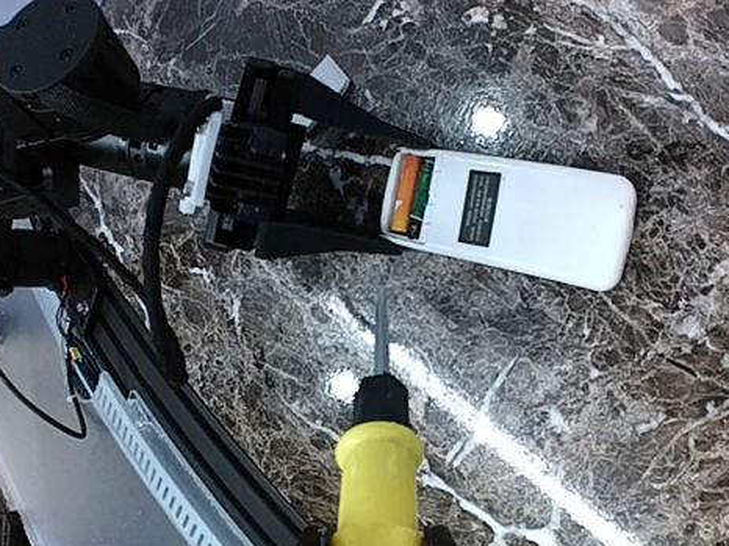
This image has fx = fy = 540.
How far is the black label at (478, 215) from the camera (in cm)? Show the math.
Real size ≈ 3.6 cm
Edges: (473, 244), (486, 172)
Apparent size = √((486 − 473)² + (244 − 172)²) = 73 px
Distance = focal length × real size / apparent size = 540 × 3.6 / 73 = 26.6 cm
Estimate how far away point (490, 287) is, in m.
0.274
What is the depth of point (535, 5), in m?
0.260
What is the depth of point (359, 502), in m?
0.092
